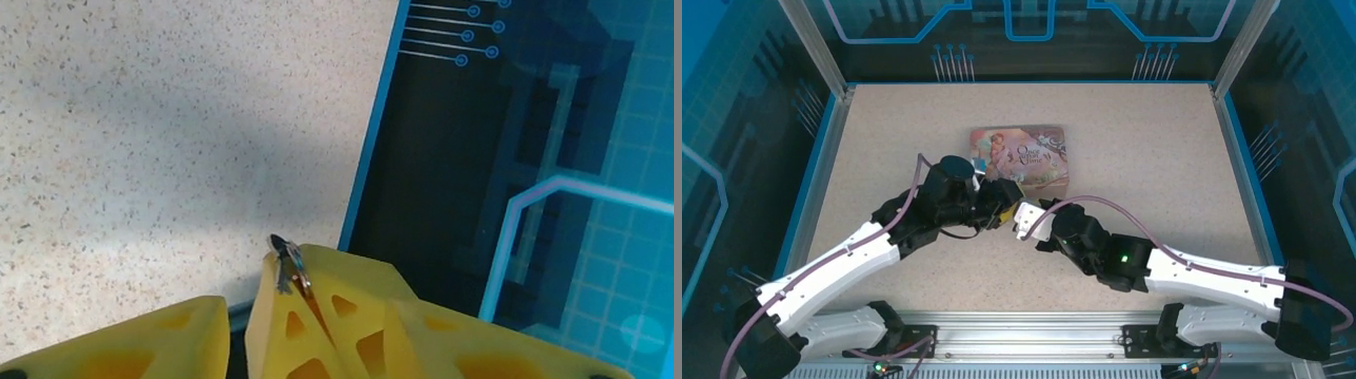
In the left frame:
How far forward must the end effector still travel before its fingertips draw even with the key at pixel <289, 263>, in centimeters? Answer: 2.7
